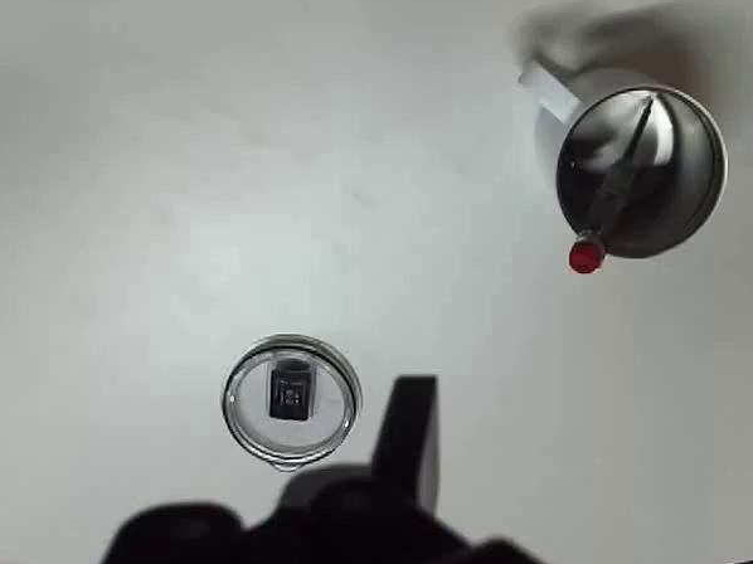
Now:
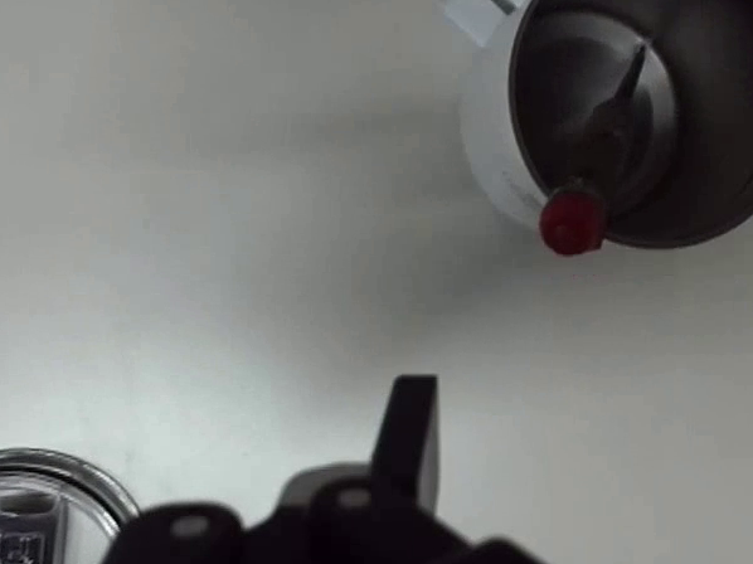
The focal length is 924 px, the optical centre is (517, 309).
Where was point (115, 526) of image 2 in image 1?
[340, 377]
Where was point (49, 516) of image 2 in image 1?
[307, 372]
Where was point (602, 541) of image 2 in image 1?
[621, 393]
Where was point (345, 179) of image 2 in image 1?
[467, 181]
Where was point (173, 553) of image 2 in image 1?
on the gripper
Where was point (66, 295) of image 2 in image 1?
[309, 250]
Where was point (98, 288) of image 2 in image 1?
[327, 247]
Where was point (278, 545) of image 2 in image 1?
on the gripper
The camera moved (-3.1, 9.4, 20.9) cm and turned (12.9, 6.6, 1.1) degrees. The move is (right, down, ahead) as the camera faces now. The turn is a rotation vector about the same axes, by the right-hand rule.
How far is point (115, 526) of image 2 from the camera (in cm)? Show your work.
In image 1: (340, 377)
Lens distortion: small
Without the rotation = (340, 377) rotated by (-12.9, -6.6, -1.1) degrees = (219, 604)
Shift in x = 219 − 115 = 104 px
Pixels from centre = 219 − 517 = -298 px
Depth = (focal length × move right − pixels from centre × move ahead) ÷ shift = (924 × (-3.1) − (-298) × 20.9) ÷ 104 = (-2864.4 − (-6228.2)) ÷ 104 = 3363.8 ÷ 104 = 32.3 cm
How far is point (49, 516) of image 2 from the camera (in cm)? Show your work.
In image 1: (307, 372)
Lens distortion: small
Without the rotation = (307, 372) rotated by (-12.9, -6.6, -1.1) degrees = (183, 600)
Shift in x = 183 − 49 = 134 px
Pixels from centre = 183 − 517 = -334 px
Depth = (focal length × move right − pixels from centre × move ahead) ÷ shift = (924 × (-3.1) − (-334) × 20.9) ÷ 134 = (-2864.4 − (-6980.6)) ÷ 134 = 4116.2 ÷ 134 = 30.7 cm
